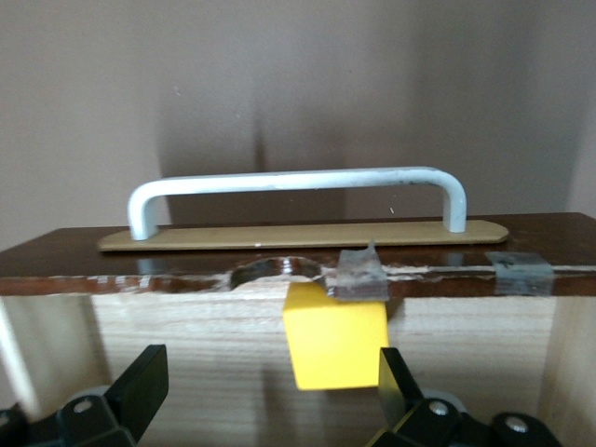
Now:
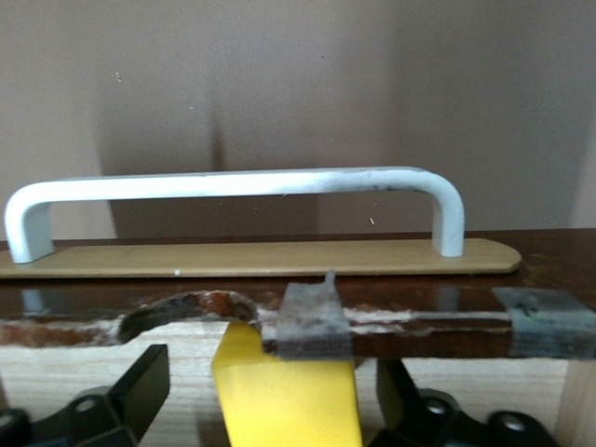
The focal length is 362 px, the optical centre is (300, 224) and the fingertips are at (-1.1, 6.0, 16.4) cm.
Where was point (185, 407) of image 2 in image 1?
[245, 358]
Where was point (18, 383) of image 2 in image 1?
[114, 338]
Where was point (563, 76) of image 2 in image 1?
[558, 83]
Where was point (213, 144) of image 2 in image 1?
[256, 146]
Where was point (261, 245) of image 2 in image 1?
[314, 226]
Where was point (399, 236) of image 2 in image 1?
[417, 218]
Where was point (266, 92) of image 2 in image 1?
[302, 102]
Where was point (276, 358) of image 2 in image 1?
[332, 303]
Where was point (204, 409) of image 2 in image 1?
[260, 360]
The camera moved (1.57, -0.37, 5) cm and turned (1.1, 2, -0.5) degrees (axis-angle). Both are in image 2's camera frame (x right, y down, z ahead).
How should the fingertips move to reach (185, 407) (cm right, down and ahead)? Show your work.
Same point in image 1: (245, 358)
Lens distortion: small
Without the rotation = (245, 358) rotated by (-1.1, -2, 0.5) degrees = (230, 366)
Disparity in x = 230 - 185 = 45 px
Pixels from centre = 230 - 300 = -70 px
Depth = (focal length × move right - pixels from centre × move ahead) / disparity = (362 × 1.57 - (-70) × 5) / 45 = (568.34 - (-350)) / 45 = 918.34 / 45 = 20.4 cm
Right of the camera = (x - centre x) × depth / focal length = (185 - 300) × 20.4 / 362 = -6.5 cm
Down from the camera = (y - centre y) × depth / focal length = (407 - 224) × 20.4 / 362 = 10.3 cm
Offset = (right, down, depth) - fingertips = (-6.5, 10.3, 20.4) - (-1.1, 6.0, 16.4) = (-5.4, 4.3, 4.0) cm
Between the fingers? no
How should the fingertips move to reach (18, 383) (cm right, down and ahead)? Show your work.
Same point in image 1: (114, 338)
Lens distortion: small
Without the rotation = (114, 338) rotated by (-1.1, -2, 0.5) degrees = (95, 346)
Disparity in x = 95 - 18 = 77 px
Pixels from centre = 95 - 300 = -205 px
Depth = (focal length × move right - pixels from centre × move ahead) / disparity = (362 × 1.57 - (-205) × 5) / 77 = (568.34 - (-1025)) / 77 = 1593.34 / 77 = 20.7 cm
Right of the camera ≈ -16.4 cm
Down from the camera ≈ 9.1 cm
Offset = (right, down, depth) - fingertips = (-16.4, 9.1, 20.7) - (-1.1, 6.0, 16.4) = (-15.3, 3.1, 4.3) cm
Between the fingers? no
